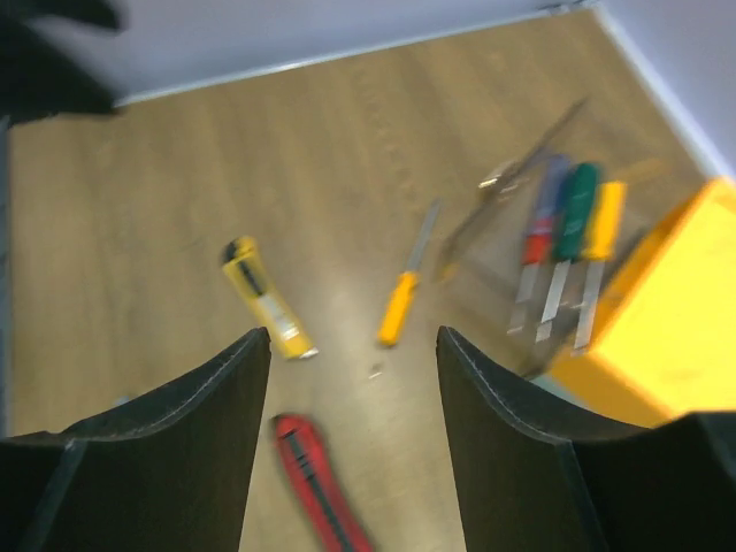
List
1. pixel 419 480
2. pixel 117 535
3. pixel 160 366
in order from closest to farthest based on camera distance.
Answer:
pixel 117 535, pixel 419 480, pixel 160 366

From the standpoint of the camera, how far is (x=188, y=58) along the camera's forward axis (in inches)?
21.01

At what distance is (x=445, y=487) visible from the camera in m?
0.36

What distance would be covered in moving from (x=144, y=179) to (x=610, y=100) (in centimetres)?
52.1

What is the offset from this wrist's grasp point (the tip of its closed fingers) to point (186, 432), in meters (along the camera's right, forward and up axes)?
(-0.027, -0.068, -0.008)

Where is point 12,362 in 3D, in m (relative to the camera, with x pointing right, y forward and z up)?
(-0.312, 0.387, -0.073)

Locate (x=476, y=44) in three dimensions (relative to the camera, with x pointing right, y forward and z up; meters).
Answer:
(0.128, 0.543, 0.284)

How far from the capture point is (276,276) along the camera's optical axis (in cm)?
42.2

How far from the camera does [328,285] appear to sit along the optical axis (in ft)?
1.38

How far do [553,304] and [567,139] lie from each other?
238 mm

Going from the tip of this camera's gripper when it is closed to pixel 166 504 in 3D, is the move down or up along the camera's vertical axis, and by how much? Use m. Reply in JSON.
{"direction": "down", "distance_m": 0.017}

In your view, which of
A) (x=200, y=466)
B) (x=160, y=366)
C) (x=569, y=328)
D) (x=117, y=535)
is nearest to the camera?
(x=117, y=535)

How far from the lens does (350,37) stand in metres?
0.58

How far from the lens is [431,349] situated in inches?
15.70

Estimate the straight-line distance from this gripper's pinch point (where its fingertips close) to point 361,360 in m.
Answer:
0.25

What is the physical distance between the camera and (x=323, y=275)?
1.389 ft

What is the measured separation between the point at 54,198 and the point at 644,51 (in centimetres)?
67.9

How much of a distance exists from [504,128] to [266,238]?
28.4cm

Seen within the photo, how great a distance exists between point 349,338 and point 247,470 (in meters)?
0.28

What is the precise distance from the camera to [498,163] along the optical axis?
1.560ft

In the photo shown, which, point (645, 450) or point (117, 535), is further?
point (117, 535)

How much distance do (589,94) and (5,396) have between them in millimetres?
656

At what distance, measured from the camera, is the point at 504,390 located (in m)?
0.09

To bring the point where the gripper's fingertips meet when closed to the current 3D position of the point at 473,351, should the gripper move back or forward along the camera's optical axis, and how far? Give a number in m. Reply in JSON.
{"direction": "back", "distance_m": 0.030}

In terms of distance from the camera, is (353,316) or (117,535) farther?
(353,316)

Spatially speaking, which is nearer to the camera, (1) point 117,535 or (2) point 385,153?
(1) point 117,535

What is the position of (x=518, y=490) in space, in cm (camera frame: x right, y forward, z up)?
(2.2, 6.7, -3.2)
